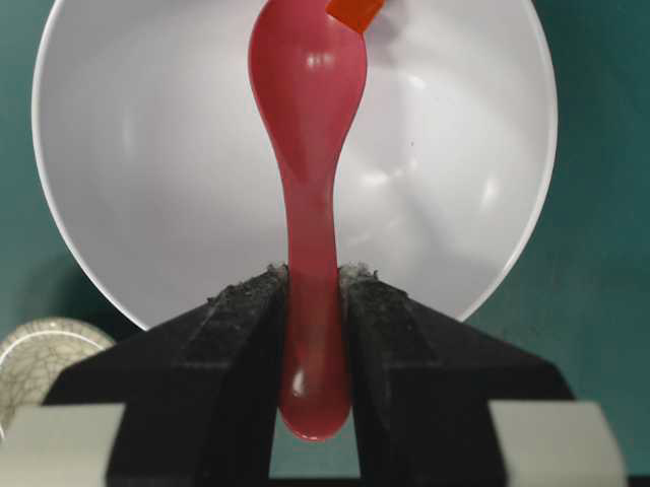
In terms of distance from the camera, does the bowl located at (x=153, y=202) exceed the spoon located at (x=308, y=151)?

Yes

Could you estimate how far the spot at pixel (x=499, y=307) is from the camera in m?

Approximately 0.277 m

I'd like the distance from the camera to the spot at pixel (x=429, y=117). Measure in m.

Approximately 0.229 m

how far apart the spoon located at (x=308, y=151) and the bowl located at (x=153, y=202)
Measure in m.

Approximately 0.083 m

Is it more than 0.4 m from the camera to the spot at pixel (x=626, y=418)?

No

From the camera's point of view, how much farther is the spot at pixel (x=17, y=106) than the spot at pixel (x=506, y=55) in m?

Approximately 0.057 m

